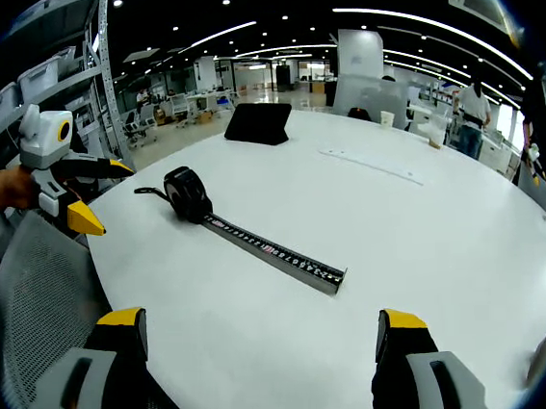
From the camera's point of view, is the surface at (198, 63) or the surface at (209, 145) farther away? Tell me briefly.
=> the surface at (198, 63)
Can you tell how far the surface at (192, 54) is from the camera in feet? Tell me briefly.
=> Roughly 14.0 ft from the viewpoint.
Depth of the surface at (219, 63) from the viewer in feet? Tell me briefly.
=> Roughly 15.1 ft.
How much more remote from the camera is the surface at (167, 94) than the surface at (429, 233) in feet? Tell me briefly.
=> About 13.3 ft further away.
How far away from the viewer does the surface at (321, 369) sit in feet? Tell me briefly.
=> Maybe 0.5 ft.
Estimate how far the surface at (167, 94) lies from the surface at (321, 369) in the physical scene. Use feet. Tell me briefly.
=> About 19.5 ft, straight-line.
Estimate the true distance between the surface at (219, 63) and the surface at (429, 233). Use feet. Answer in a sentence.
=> They're about 20.3 ft apart.
